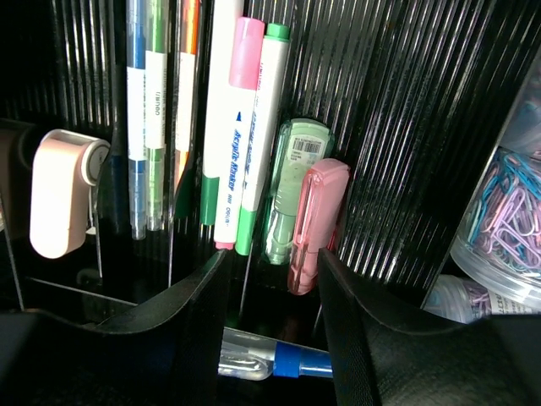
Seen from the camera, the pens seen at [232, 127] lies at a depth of 17 centimeters.
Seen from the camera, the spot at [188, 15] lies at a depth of 15 centimeters.
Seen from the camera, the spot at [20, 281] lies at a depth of 19 centimeters.
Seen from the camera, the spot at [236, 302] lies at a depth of 20 centimeters.
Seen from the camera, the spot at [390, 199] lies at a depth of 17 centimeters.
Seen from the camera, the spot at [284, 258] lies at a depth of 19 centimeters.
